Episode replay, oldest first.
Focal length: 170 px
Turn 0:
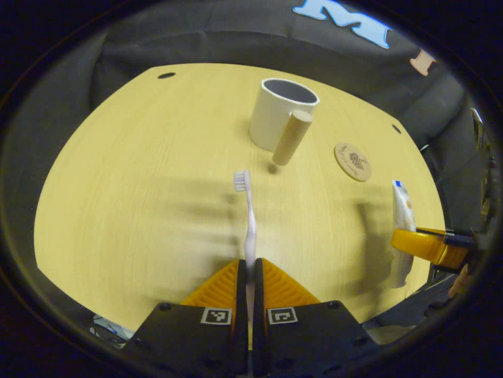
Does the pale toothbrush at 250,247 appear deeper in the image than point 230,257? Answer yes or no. No.
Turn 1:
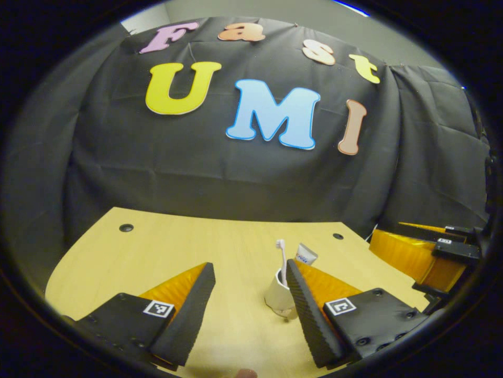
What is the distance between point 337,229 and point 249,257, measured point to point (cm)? About 53.0 cm.
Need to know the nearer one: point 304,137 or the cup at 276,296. The cup at 276,296.
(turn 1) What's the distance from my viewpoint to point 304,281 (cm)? About 10.6 cm.
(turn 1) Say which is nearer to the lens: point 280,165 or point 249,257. Point 249,257.
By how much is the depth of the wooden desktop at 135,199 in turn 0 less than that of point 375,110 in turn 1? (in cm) 47.8 cm.
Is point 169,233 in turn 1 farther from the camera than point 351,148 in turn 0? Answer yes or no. Yes.
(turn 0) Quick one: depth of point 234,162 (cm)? About 23.8 cm.
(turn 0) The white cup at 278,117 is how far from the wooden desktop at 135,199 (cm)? About 22.7 cm.
